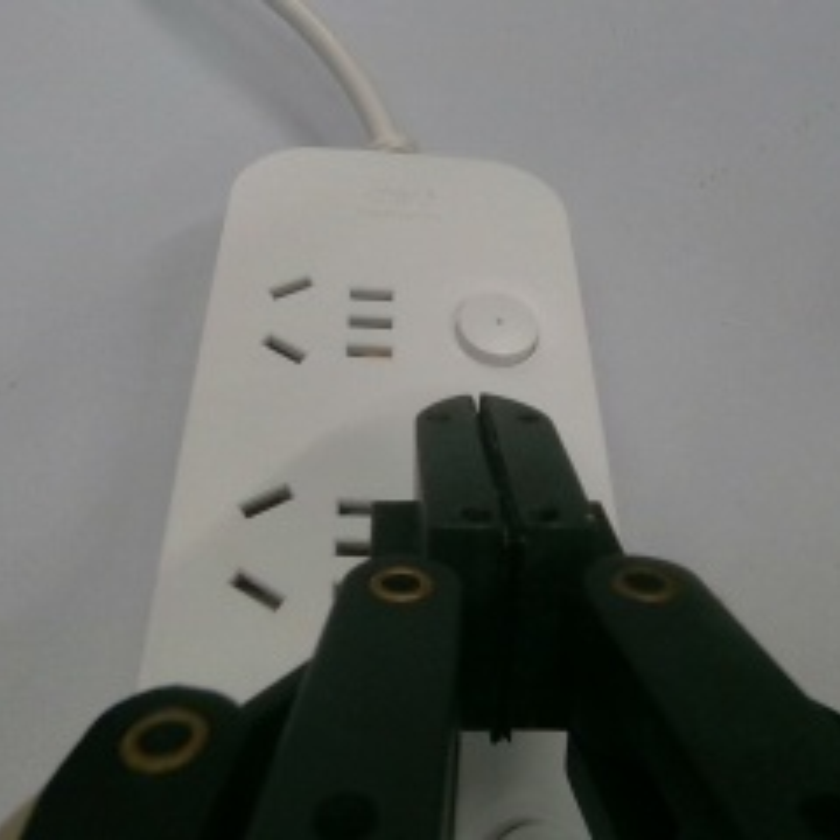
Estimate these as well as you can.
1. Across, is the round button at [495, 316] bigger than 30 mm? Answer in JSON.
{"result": false}
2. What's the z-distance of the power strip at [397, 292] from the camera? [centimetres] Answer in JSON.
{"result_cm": 13.7}
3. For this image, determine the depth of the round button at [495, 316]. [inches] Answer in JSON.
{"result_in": 5.3}
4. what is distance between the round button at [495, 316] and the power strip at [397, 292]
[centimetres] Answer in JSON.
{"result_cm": 1.8}
